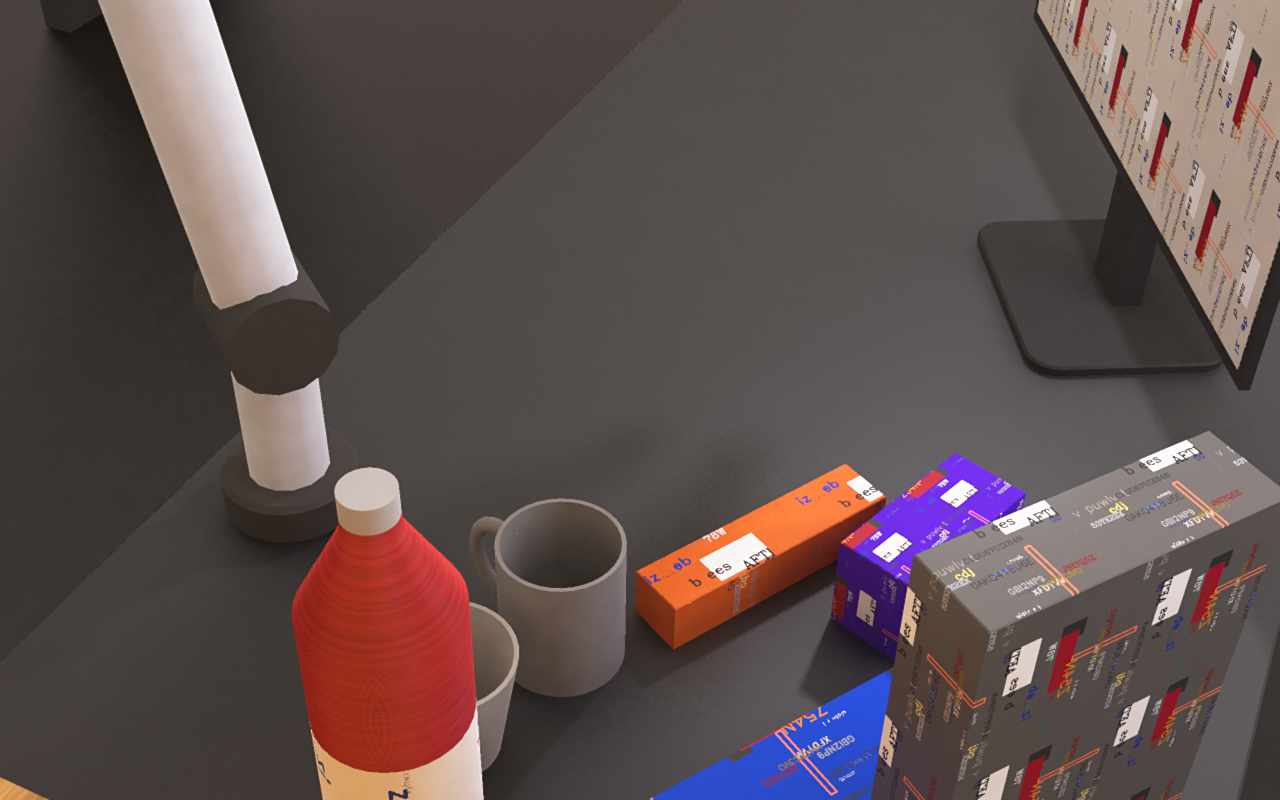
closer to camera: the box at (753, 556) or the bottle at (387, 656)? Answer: the bottle
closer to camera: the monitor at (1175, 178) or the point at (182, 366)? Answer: the monitor at (1175, 178)
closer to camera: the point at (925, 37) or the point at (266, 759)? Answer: the point at (266, 759)
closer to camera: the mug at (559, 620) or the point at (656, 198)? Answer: the mug at (559, 620)
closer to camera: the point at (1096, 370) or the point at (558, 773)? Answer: the point at (558, 773)
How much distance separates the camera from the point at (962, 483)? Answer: 1127mm
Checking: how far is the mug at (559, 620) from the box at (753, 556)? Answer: 162mm
